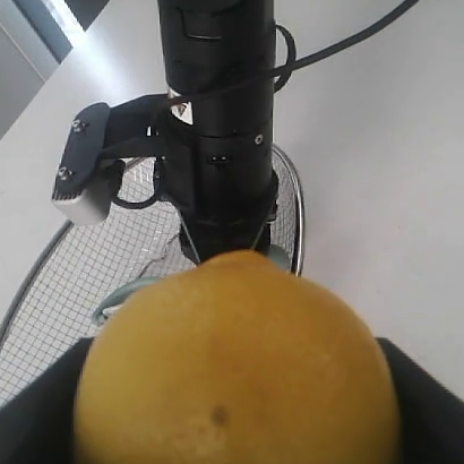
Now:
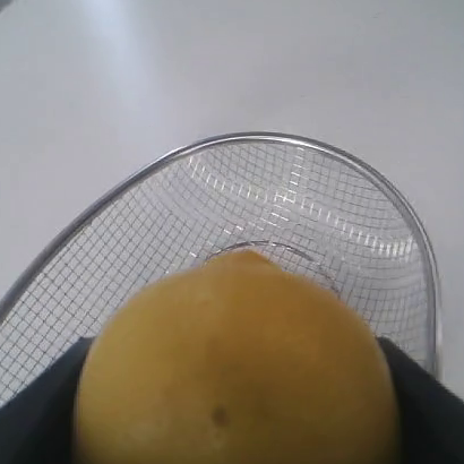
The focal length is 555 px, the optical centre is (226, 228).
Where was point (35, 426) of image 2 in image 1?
on the gripper
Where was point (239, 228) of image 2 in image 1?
hidden
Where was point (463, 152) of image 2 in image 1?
[368, 112]
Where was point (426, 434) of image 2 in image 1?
on the gripper
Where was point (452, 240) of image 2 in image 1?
[365, 179]
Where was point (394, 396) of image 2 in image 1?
on the gripper
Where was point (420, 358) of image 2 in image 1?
[303, 249]
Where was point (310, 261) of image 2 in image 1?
hidden
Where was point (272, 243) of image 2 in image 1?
hidden
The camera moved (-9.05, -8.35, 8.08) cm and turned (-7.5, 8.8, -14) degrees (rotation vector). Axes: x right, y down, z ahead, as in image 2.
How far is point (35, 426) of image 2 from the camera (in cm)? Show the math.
Match in image 1: it moves with the camera, so can't triangulate
Depth ≈ 8.1 cm
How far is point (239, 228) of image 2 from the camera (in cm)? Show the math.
Match in image 1: hidden, so can't triangulate
Depth ≈ 37.4 cm
